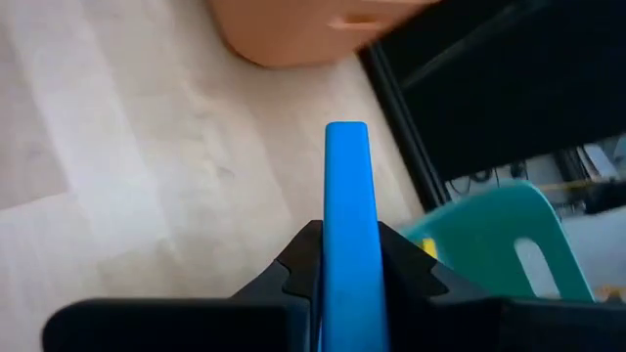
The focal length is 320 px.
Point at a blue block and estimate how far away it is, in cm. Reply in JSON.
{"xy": [346, 225], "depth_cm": 8.6}
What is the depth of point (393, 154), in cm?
35.9
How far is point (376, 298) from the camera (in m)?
0.07
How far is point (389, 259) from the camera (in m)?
0.08
